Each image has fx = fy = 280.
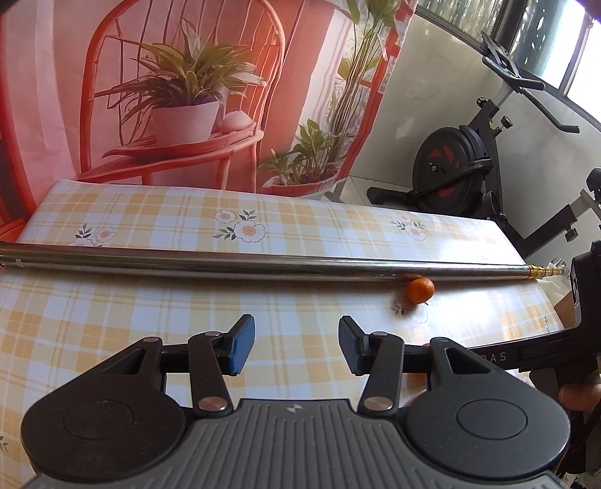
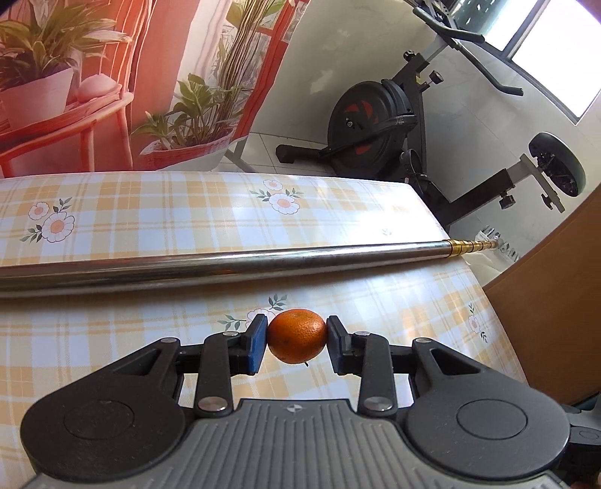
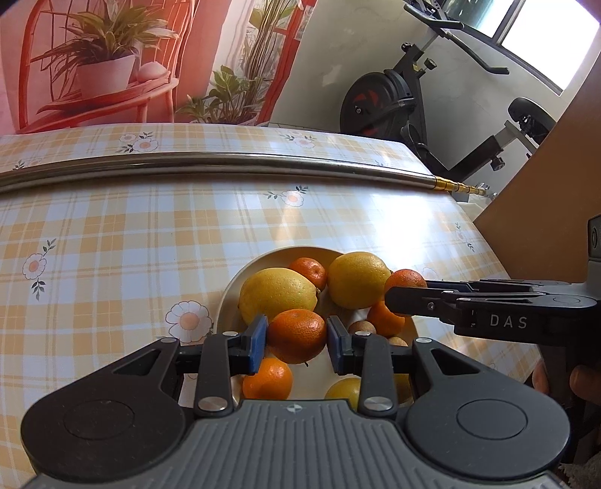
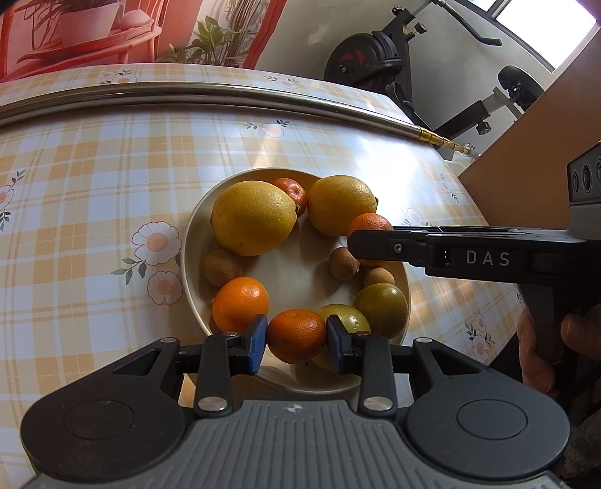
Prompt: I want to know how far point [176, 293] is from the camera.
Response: Roughly 18.7cm from the viewpoint.

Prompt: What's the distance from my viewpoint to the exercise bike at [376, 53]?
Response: Its depth is about 97.2cm.

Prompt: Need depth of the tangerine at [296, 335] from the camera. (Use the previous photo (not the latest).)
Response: About 12.8cm from the camera.

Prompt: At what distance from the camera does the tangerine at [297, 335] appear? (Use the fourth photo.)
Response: Around 12.9cm.

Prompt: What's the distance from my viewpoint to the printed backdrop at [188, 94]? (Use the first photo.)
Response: It's roughly 41.7cm from the lens.

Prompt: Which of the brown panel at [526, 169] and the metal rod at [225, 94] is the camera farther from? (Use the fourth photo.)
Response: The brown panel is farther.

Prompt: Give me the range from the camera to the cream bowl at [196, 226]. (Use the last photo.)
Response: 19.2cm, roughly.

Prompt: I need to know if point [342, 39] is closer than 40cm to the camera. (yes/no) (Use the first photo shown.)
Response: No

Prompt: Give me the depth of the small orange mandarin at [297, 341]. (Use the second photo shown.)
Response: I'd say 12.6cm.

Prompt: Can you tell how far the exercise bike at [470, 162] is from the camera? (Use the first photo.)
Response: The exercise bike at [470, 162] sits about 97.7cm away.

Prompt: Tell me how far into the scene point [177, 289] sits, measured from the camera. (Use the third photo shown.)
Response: Roughly 23.6cm from the viewpoint.

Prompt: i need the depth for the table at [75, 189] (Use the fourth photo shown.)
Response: Maybe 18.6cm.

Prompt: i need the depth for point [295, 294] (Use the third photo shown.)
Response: Point [295, 294] sits about 20.9cm away.

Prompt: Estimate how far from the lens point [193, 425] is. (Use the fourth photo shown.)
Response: Approximately 5.2cm.

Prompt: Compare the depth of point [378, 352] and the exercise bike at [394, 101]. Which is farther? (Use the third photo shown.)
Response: The exercise bike at [394, 101] is the more distant one.

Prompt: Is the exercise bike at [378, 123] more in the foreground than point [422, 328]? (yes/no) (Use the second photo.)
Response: No

